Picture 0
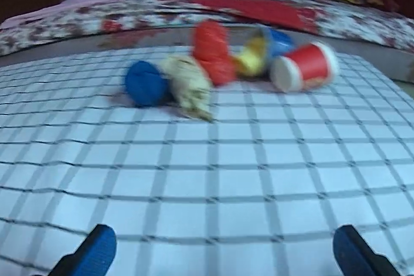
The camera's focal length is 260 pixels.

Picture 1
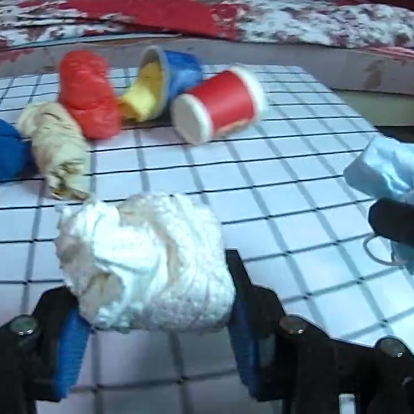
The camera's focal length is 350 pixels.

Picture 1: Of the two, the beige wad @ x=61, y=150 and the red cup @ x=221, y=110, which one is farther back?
the red cup

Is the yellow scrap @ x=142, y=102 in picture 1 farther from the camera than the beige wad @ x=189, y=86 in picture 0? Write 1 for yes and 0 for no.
1

